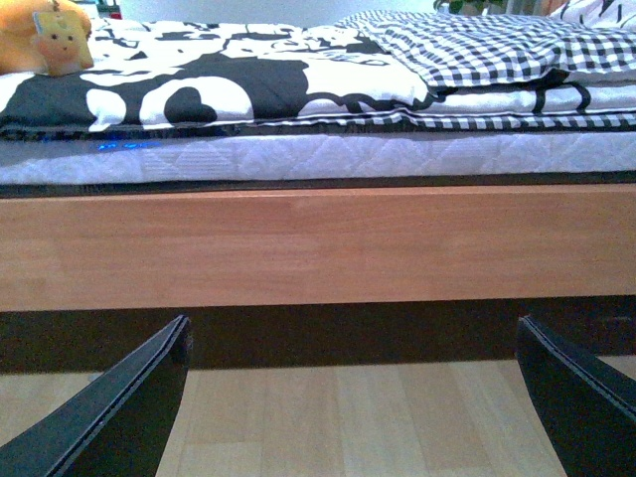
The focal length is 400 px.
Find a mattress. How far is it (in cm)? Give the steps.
Position in the image: (398, 154)
Edges: (317, 134), (318, 178)
Apparent span = √((318 − 317)² + (178 − 134)²) = 44 px
True span ≈ 5.0 cm
Depth = focal length × true span / apparent span = 400 × 5.0 / 44 = 45.5 cm
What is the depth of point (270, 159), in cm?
45.1
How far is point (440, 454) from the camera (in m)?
0.603
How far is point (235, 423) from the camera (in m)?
0.649
